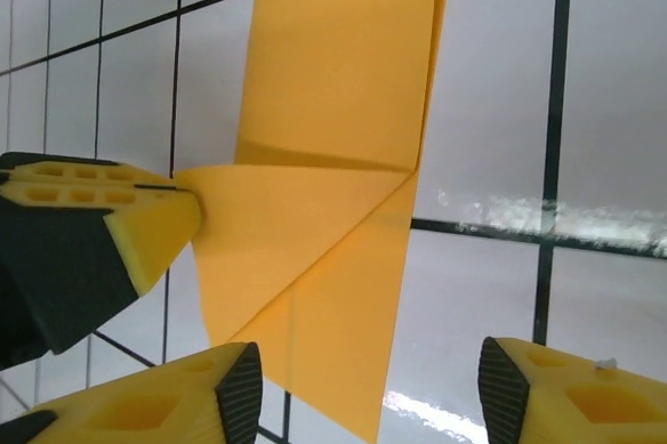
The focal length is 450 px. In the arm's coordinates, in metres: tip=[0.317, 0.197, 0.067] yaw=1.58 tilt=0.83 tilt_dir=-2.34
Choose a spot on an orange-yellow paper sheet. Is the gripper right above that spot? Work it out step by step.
Orange-yellow paper sheet: pixel (300, 241)
Going straight down, the gripper lands at: (484, 320)
Gap right in the picture ≈ -0.075 m
Gap up in the picture ≈ 0.026 m
Picture right, in the arm's axes = (cos(yaw), sin(yaw)) = (cos(1.58), sin(1.58)) = (-0.009, 1.000)
Picture up, in the arm's axes = (-sin(yaw), cos(yaw)) = (-1.000, -0.009)
Move = gap right × picture right + gap up × picture up = -0.075 × (-0.009, 1.000) + 0.026 × (-1.000, -0.009) = (-0.025, -0.075) m
Target = tip + move = (0.317, 0.197) + (-0.025, -0.075) = (0.292, 0.122) m
Length of the move = √((-0.025)² + (-0.075)²) = 0.079 m
Lined up (within 0.02 m)? 0.079 ≥ 0.02, so no
